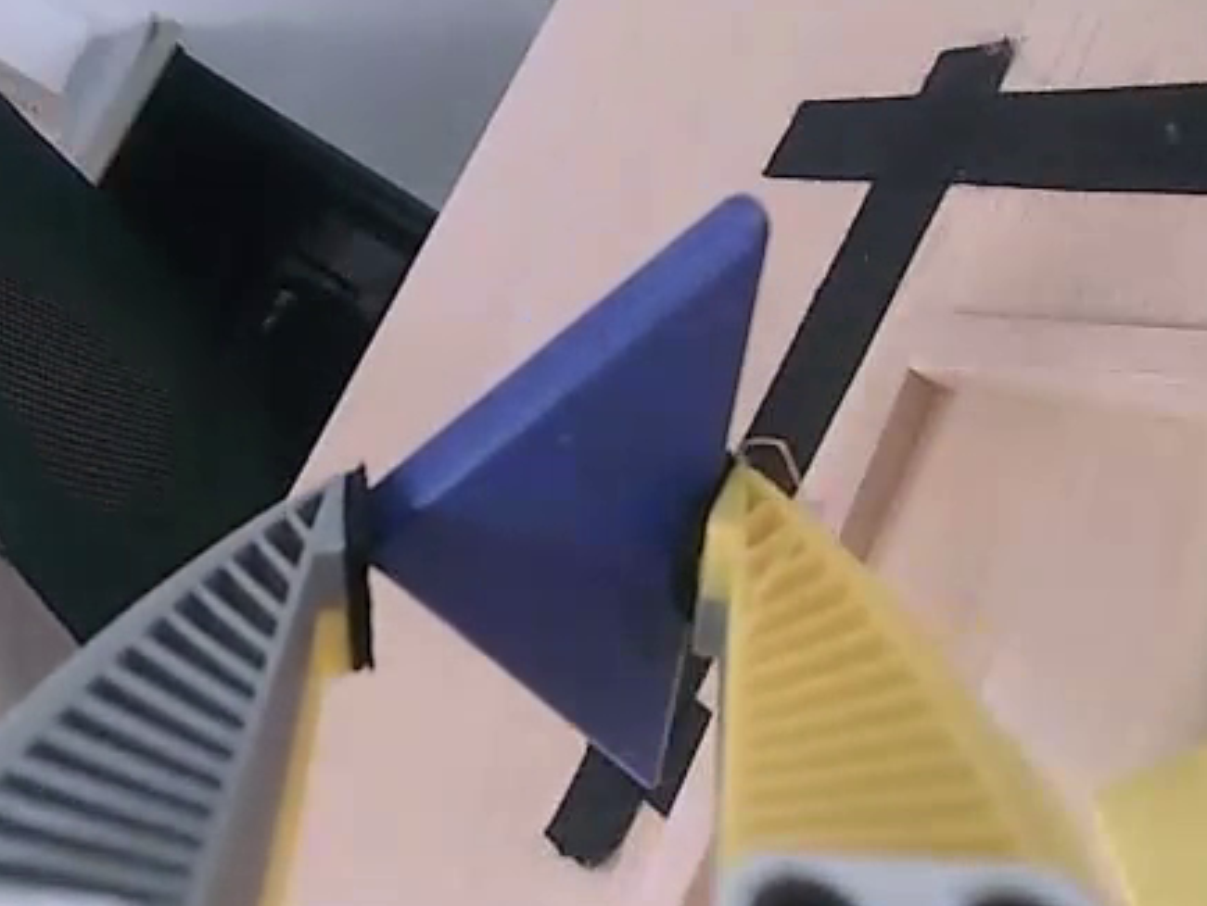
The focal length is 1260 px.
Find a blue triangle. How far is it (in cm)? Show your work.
Position in the image: (546, 523)
Endpoints: (438, 434), (713, 494)
Size in the image = √((713 − 438)² + (494 − 434)²) = 281 px
True size ≈ 2.9 cm
Depth = focal length × true size / size in the image = 1260 × 2.9 / 281 = 13.0 cm
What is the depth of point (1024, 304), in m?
0.201
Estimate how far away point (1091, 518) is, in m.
0.175
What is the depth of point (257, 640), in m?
0.100
